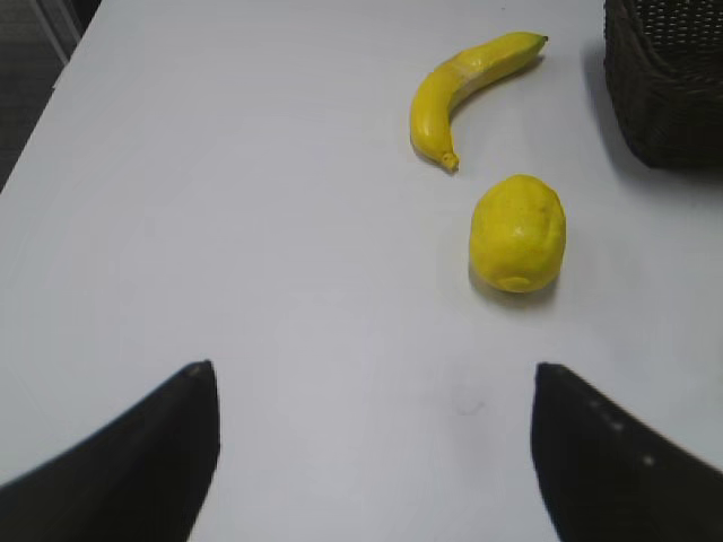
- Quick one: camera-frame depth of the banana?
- 48.5 centimeters
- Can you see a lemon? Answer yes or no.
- yes
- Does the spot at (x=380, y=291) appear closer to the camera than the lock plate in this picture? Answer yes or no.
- I can't see the lock plate here.
